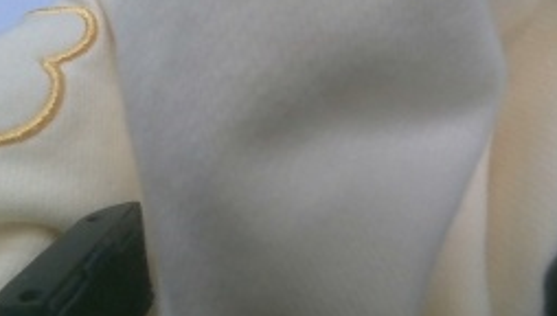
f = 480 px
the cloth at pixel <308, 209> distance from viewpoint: 47mm
